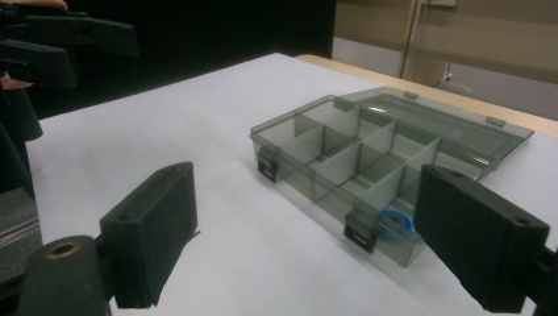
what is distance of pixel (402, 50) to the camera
~158 cm
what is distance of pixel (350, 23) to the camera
~179 cm
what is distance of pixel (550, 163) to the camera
~30 cm
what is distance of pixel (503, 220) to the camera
~6 cm
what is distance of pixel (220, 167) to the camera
~32 cm
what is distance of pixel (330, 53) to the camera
~140 cm
